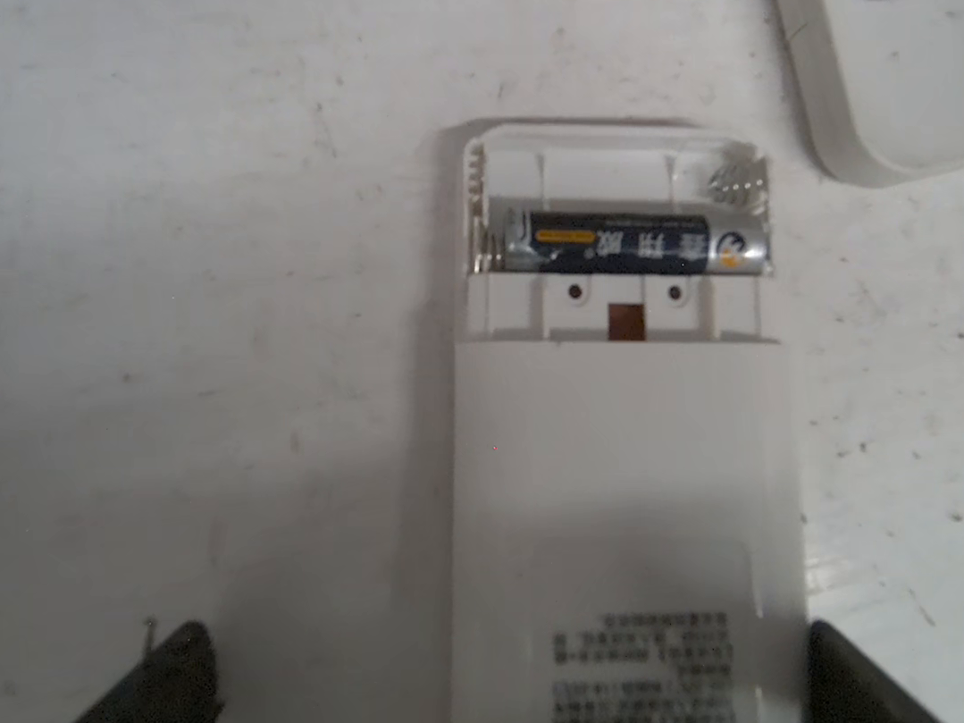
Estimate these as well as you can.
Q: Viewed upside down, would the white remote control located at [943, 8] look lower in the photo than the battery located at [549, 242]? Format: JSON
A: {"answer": "yes"}
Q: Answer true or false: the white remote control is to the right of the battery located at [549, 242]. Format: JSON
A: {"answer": "true"}
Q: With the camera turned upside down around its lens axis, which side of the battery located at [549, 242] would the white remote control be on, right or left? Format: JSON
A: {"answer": "left"}
